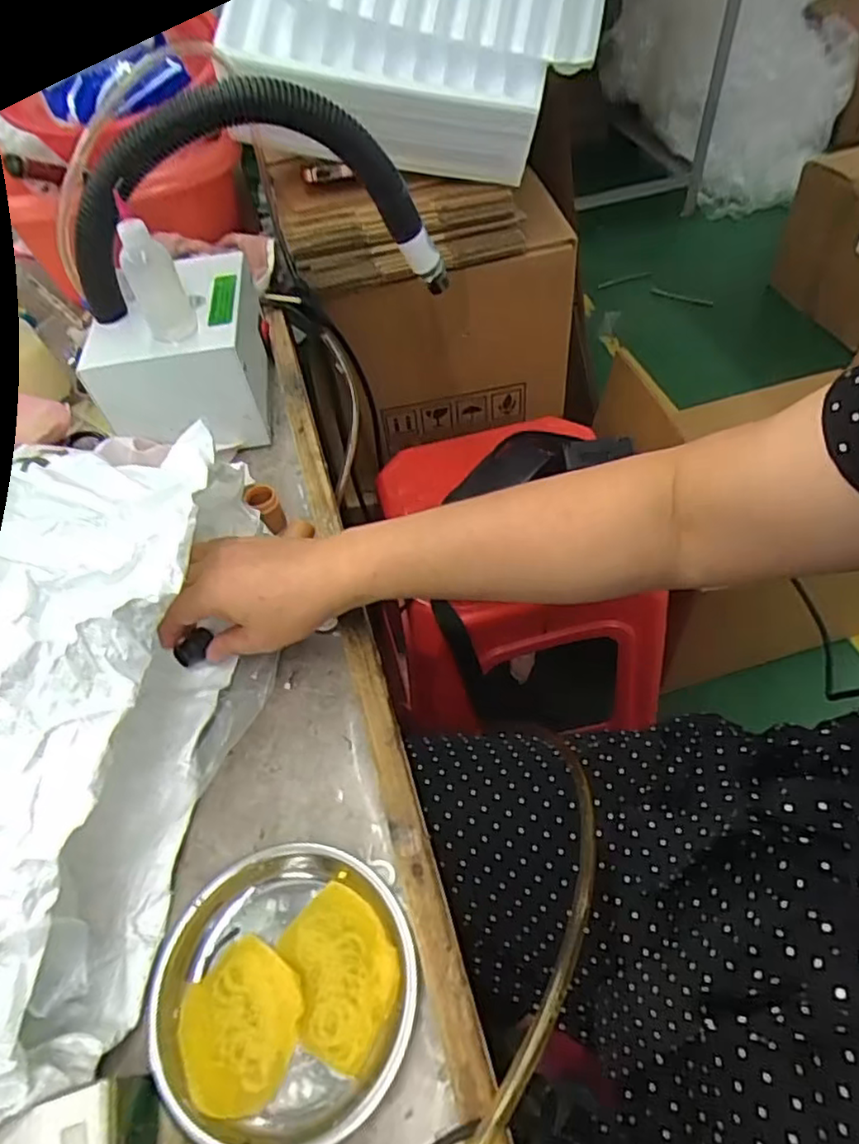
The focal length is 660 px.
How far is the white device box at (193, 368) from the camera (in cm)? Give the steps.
Edges: (219, 253), (219, 451)
Actual size ≈ 17.8 cm
Size in the image = 451 - 253 = 198 px
Depth = focal length * actual size / size in the image = 660 * 17.8 / 198 = 59.3 cm
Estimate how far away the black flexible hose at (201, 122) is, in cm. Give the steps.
Edges: (75, 252), (423, 222)
Actual size ≈ 27.5 cm
Size in the image = sqrt((423 - 75)^2 + (252 - 222)^2) = 349 px
Depth = focal length * actual size / size in the image = 660 * 27.5 / 349 = 52.0 cm
